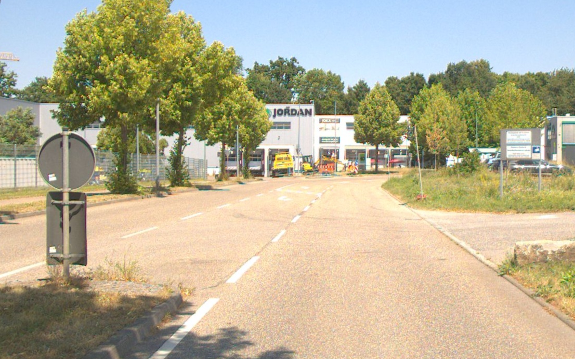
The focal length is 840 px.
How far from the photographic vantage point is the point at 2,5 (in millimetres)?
19268

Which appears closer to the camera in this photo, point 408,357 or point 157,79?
point 408,357

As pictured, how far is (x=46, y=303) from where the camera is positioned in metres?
8.03

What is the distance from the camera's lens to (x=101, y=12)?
1310 inches

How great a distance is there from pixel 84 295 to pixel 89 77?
26.2 meters

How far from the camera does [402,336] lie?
739 centimetres

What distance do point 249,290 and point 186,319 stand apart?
6.20 feet

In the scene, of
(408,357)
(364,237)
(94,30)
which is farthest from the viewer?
(94,30)

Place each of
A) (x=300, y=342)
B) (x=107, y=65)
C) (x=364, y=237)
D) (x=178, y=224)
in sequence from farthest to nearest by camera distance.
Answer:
(x=107, y=65), (x=178, y=224), (x=364, y=237), (x=300, y=342)

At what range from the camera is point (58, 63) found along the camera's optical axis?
34.4 metres

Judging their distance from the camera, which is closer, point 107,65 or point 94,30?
point 107,65

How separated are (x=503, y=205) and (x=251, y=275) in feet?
55.9

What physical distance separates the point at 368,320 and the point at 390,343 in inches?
40.2

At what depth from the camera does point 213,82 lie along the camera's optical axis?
4570 centimetres

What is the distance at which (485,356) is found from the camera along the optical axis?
22.0 feet

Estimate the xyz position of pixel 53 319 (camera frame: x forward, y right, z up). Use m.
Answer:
(7.30, -1.97, -1.13)

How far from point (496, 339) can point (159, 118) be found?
34.0 m

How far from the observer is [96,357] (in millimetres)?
6238

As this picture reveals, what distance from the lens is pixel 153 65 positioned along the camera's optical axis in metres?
34.8

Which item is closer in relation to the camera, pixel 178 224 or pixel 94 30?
pixel 178 224

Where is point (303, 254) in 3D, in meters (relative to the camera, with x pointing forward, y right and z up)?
(14.50, 0.28, -1.23)

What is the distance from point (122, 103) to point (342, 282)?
77.1ft

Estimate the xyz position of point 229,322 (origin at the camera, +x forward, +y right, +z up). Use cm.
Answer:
(823, -56, -132)
